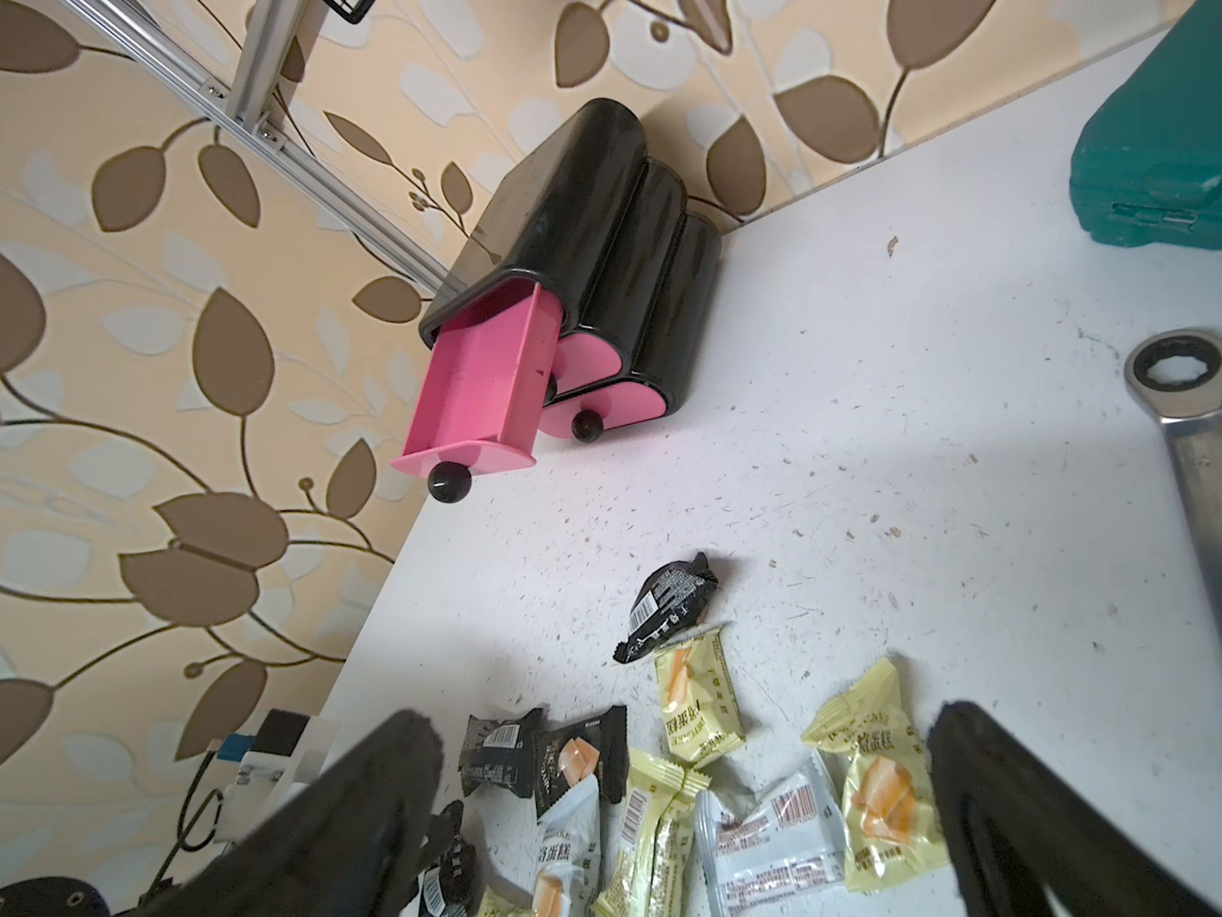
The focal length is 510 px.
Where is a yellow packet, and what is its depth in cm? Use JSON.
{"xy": [699, 701], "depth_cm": 29.2}
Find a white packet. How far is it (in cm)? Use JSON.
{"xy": [567, 880], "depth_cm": 28.4}
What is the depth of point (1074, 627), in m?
0.217
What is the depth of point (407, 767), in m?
0.091
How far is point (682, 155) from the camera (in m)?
0.545
